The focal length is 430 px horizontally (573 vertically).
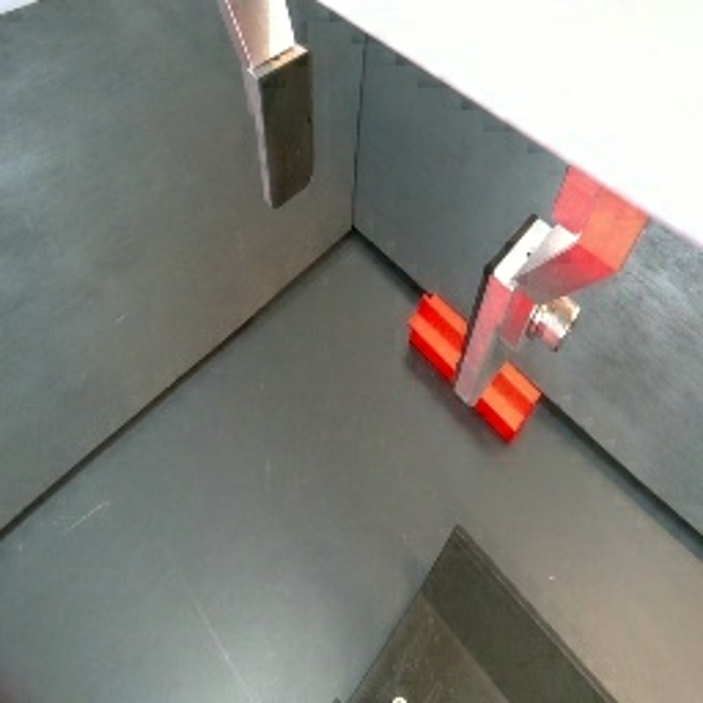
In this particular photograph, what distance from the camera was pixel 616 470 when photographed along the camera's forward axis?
1.001ft

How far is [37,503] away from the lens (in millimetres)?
291

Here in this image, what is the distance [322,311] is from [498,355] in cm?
25.9

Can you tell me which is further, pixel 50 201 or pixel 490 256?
pixel 490 256

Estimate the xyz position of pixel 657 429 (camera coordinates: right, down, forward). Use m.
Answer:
(0.212, 0.038, 0.287)

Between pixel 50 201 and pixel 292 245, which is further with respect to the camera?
pixel 292 245

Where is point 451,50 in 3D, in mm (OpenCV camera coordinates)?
(19, -40, 75)

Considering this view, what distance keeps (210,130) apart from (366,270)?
0.16 m

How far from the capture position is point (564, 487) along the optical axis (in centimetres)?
30.0

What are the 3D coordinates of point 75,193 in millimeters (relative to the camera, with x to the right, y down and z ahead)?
(-181, -82, 289)

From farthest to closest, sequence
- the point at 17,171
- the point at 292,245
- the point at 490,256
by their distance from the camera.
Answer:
the point at 292,245 → the point at 490,256 → the point at 17,171

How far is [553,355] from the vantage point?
12.52 inches

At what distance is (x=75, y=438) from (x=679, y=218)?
0.34 meters

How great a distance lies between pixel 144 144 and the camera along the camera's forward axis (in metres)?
0.31

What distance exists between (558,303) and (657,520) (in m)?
0.26

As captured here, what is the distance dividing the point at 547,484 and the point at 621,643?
0.08m

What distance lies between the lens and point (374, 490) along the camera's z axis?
29.8 cm

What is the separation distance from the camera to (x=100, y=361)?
301mm

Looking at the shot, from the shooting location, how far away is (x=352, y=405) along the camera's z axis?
0.33m

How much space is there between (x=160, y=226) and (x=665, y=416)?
1.205 feet

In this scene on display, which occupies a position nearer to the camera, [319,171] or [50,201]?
[50,201]

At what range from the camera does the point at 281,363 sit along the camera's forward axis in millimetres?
346

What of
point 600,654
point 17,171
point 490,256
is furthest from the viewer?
point 490,256
